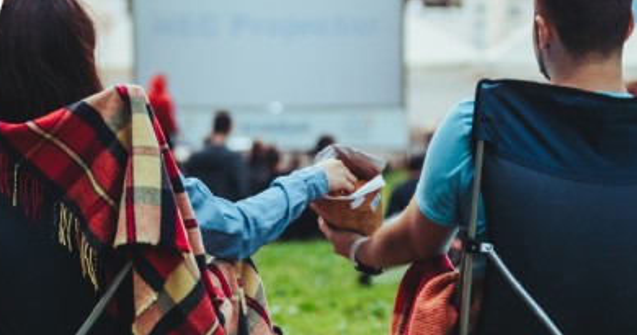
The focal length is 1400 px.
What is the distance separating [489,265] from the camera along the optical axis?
2.90 metres

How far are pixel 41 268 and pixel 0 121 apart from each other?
0.32 metres

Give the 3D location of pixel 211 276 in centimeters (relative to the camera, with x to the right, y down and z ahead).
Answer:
(-23, 24, 302)

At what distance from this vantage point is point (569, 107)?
2829 mm

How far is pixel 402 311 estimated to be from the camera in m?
3.19

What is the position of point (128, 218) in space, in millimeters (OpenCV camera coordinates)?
(-372, 99, 2729)

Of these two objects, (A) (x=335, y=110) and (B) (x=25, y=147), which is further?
(A) (x=335, y=110)

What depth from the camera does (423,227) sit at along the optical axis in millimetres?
3054

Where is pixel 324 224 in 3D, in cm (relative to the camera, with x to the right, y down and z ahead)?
(1, 14, 347)

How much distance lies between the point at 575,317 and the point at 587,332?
4cm

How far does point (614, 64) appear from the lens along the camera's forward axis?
2964 millimetres

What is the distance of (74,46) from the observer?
2967 millimetres

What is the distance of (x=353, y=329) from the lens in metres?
6.05

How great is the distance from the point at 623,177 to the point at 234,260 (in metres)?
0.87

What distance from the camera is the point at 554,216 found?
2864mm

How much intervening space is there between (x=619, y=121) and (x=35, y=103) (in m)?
1.22

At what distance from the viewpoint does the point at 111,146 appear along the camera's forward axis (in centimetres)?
277

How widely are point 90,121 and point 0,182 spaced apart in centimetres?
24

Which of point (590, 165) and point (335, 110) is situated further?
point (335, 110)

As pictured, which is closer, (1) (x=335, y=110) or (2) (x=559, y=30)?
(2) (x=559, y=30)

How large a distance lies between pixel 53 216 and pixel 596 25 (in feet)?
3.88
